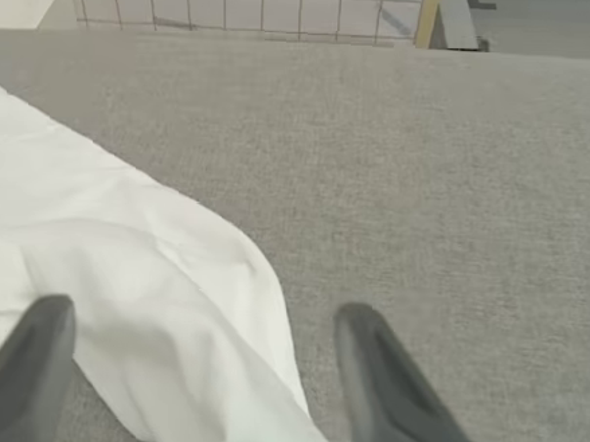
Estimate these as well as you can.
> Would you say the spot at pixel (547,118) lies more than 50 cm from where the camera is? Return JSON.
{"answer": false}
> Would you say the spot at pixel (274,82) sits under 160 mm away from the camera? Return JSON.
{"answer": false}
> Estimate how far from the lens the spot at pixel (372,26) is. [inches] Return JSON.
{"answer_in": 34.4}
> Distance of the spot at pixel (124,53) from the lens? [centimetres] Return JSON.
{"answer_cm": 35.6}
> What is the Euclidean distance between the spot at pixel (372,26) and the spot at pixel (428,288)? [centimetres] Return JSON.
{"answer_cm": 68.6}
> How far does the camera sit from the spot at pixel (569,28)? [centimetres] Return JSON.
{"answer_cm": 105.9}
